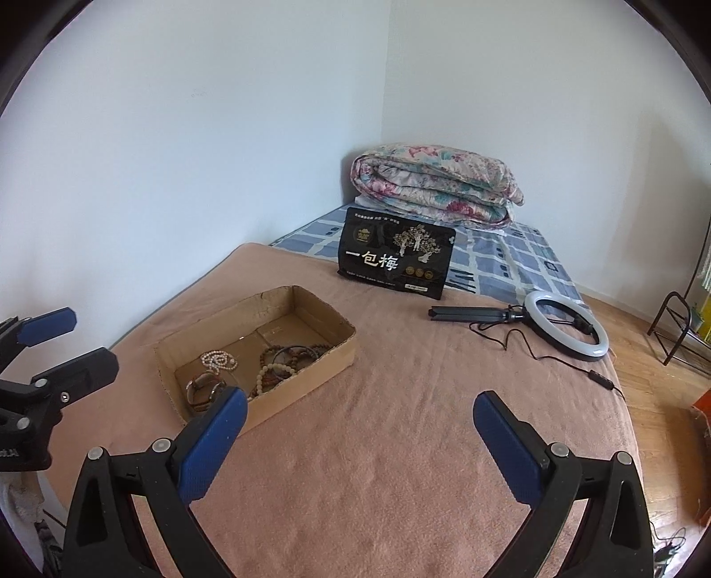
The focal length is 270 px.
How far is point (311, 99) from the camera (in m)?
0.732
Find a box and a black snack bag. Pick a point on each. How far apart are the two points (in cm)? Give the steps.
Box: at (282, 315), depth ≈ 47.3 cm
Black snack bag: at (383, 249), depth ≈ 56.1 cm
Gap in the image plane ≈ 23.1 cm
Depth gap = 56.1 - 47.3 = 8.8 cm
Total distance = √(gap in the image plane² + depth gap²) = √(23.1² + 8.8²) = 24.7 cm
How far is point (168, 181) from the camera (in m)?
0.417
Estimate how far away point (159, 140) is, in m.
0.351
